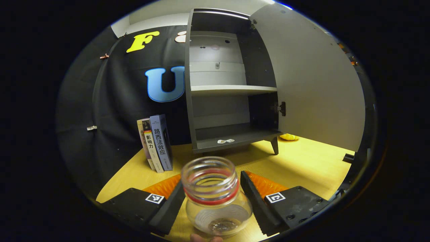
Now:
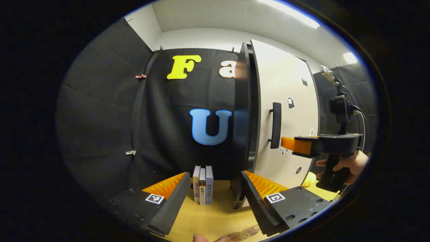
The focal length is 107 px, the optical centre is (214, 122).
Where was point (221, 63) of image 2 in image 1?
[178, 33]
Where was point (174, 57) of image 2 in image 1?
[135, 37]
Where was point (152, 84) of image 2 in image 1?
[113, 60]
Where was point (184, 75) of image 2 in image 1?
[142, 46]
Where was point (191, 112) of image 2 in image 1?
[147, 73]
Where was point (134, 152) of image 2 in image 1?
[95, 128]
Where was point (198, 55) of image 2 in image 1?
[157, 31]
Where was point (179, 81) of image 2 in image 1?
[137, 52]
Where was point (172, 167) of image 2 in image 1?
[131, 137]
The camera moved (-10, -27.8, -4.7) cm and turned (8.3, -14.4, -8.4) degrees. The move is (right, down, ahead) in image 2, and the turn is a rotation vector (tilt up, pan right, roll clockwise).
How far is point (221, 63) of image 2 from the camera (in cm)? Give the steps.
Match in image 1: (178, 33)
Lens distortion: too large to triangulate
Estimated depth ≈ 87.8 cm
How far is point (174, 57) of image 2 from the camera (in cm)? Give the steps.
Match in image 1: (135, 37)
Lens distortion: too large to triangulate
Estimated depth ≈ 81.8 cm
